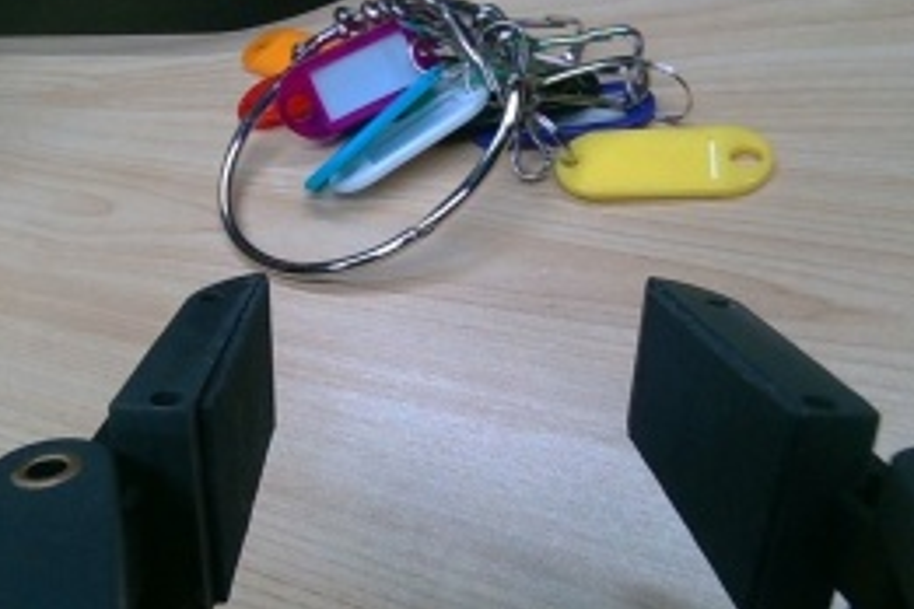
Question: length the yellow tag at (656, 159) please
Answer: 47 millimeters

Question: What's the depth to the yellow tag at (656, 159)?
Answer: 176 millimeters

